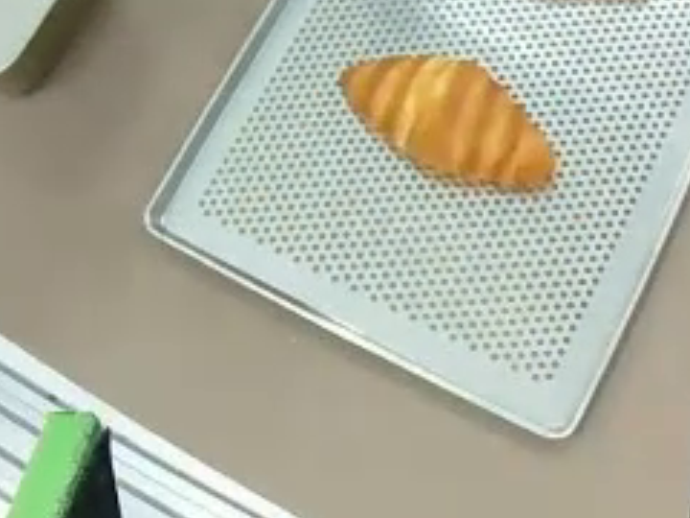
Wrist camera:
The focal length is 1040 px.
- Need the bread seen at column 447, row 113's length. I need it in cm. Number only.
= 12.1
- I'd like to know the distance between the bread seen at column 447, row 113 and the tray seen at column 490, row 292. I need it in cm. Number only.
= 11.3
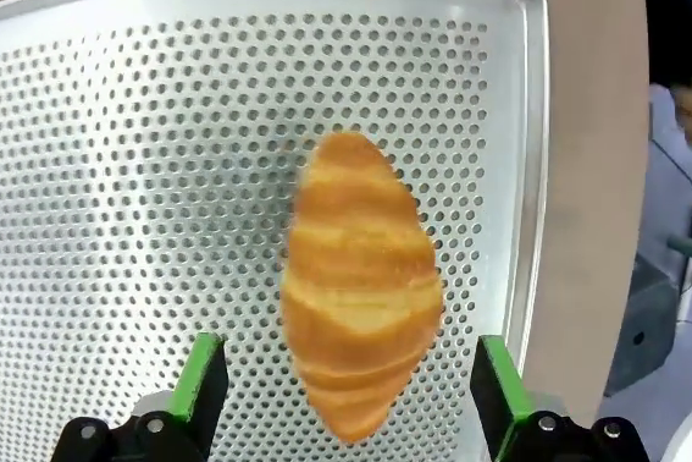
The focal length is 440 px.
- I'd like to know the distance between the perforated metal tray seen at column 145, row 110 and the bread seen at column 363, row 293. I need it in cm. Number only.
= 12.2
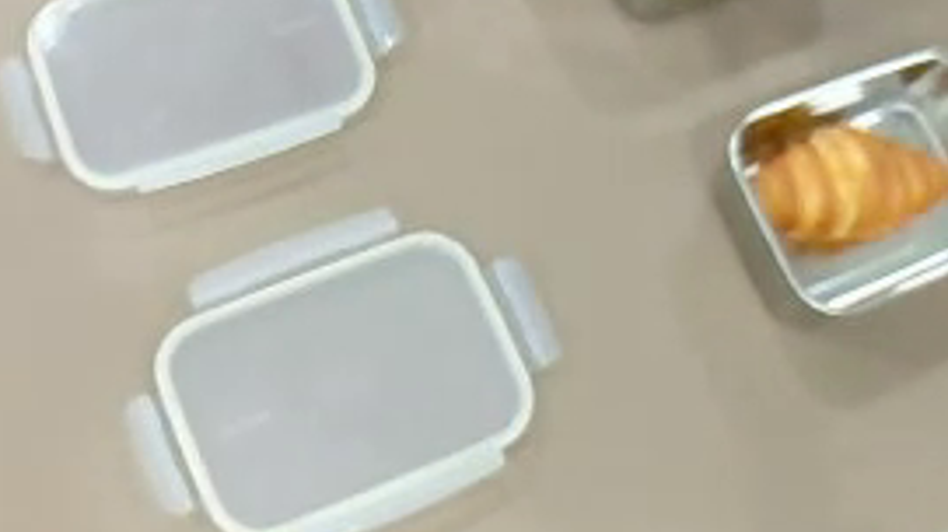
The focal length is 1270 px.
- I'd like to know the distance between the bread seen at column 837, row 190 and the square steel container seen at column 918, row 103. I need it in cm. Number only.
= 11.3
